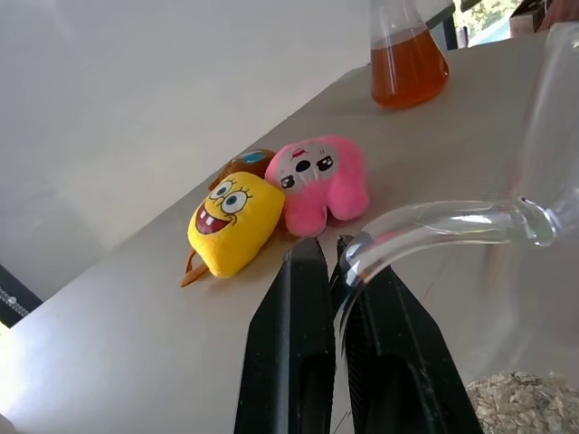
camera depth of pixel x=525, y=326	16.3 cm
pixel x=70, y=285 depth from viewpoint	44.6 cm
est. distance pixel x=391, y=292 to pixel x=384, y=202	24.9 cm
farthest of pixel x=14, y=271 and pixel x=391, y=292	pixel x=14, y=271
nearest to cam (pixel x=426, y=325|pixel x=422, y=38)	pixel x=426, y=325
